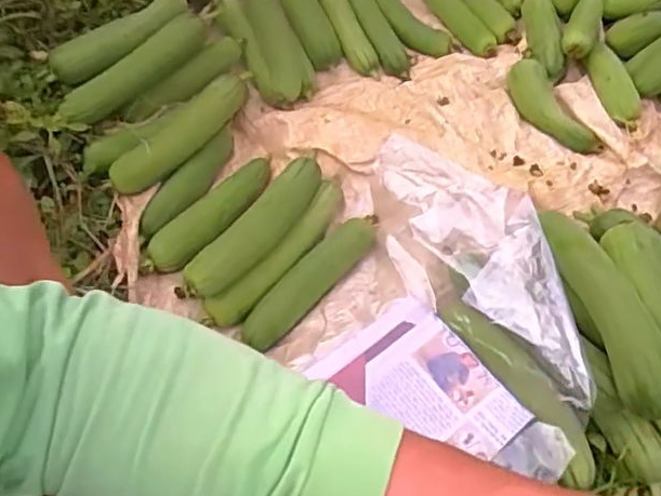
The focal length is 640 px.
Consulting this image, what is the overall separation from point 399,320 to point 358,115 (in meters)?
0.359

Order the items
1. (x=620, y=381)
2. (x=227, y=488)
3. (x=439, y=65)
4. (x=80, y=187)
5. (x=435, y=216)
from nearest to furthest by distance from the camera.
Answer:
(x=227, y=488) → (x=620, y=381) → (x=435, y=216) → (x=80, y=187) → (x=439, y=65)

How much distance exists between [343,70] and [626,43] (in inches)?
17.85

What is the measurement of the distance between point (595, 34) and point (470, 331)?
1.780 feet

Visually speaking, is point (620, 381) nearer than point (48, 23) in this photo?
Yes

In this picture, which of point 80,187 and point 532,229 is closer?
point 532,229

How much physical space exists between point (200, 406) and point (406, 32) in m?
0.922

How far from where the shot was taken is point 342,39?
1059 mm

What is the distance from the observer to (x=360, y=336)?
0.772 m

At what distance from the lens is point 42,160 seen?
0.858m

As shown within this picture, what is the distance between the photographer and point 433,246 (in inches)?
31.83

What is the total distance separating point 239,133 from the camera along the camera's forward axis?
0.982m

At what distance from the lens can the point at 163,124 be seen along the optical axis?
0.977 m

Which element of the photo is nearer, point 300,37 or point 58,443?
point 58,443

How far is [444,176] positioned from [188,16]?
504mm

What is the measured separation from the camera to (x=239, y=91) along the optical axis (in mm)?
980

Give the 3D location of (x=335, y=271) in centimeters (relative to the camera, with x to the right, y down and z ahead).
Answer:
(0.7, 3.1, 84.8)

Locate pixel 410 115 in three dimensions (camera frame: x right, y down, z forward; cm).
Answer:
(11.9, -19.8, 93.7)

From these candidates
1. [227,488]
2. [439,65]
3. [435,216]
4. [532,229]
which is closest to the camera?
[227,488]

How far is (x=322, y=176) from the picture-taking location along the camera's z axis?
2.999 ft

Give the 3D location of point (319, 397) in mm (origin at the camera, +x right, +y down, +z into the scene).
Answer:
(-5, 67, 296)

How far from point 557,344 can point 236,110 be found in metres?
0.584

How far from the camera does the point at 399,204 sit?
865 millimetres
